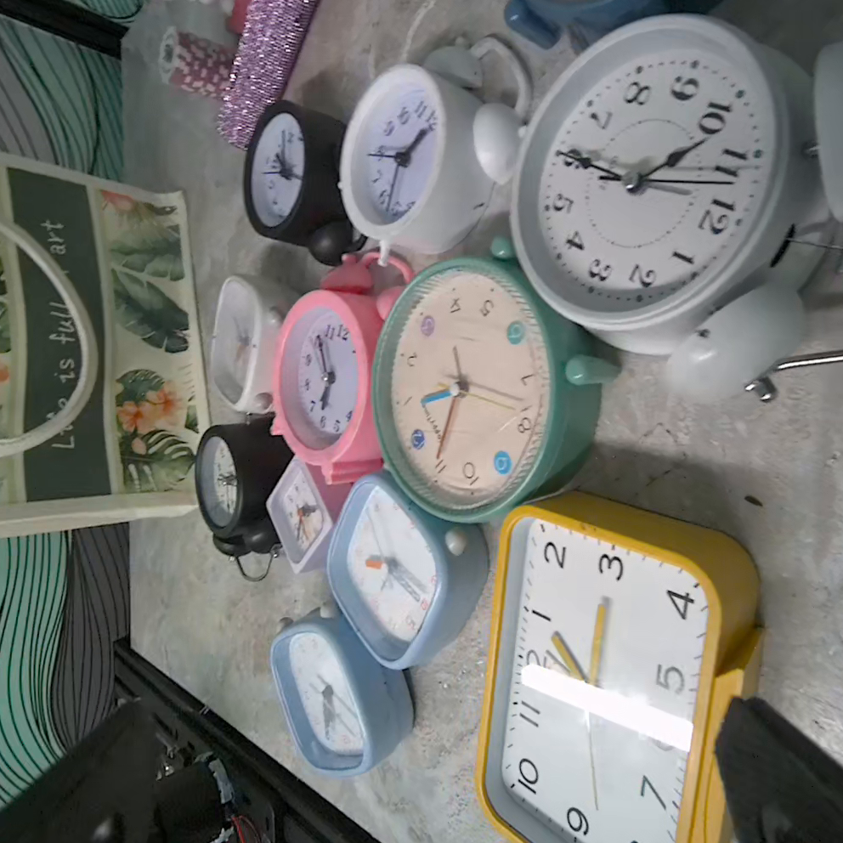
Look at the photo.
In this camera frame, the fingers aim at the pale twin-bell alarm clock at (427, 149) once they move up.
For the fingertips to be even with the yellow clock at (626, 591), the arm must advance 12 centimeters.
I need to move sideways to line up with the yellow clock at (626, 591), and the move is 8 centimeters right.
The pale twin-bell alarm clock at (427, 149) is at a depth of 30 centimeters.
